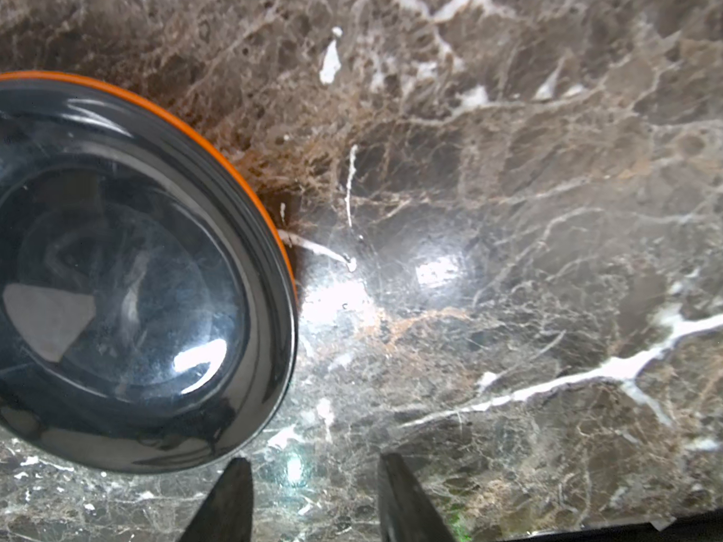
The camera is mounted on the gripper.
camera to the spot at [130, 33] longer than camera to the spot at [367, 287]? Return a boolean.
false

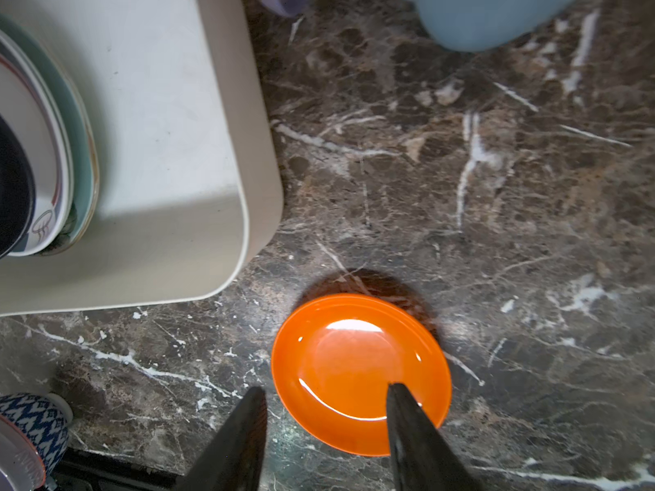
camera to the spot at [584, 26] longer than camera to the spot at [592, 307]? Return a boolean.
false

